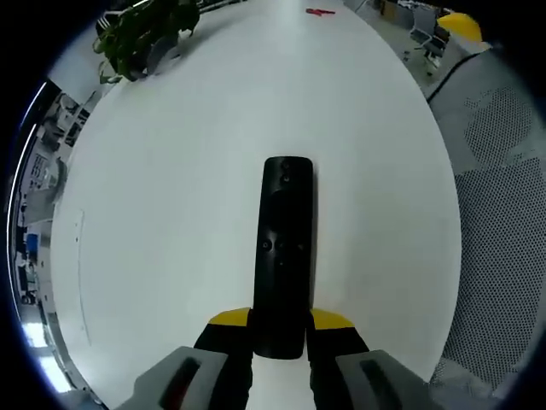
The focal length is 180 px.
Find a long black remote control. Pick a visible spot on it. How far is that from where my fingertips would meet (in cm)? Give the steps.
Where the fingertips would meet: pixel (279, 288), depth ≈ 12.4 cm
Long black remote control: pixel (279, 312), depth ≈ 10.6 cm
Forward = object depth - fingertip depth = 10.6 - 12.4 = -1.8 cm
Right of the fingertips ≈ 0.1 cm
Down from the fingertips ≈ 0.9 cm
Straight-line distance = √(forward² + right² + down²) = √((-1.8)² + 0.1² + 0.9²) = 2.0 cm
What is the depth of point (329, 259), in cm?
13.0
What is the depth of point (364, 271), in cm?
12.5
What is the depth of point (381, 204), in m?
0.132
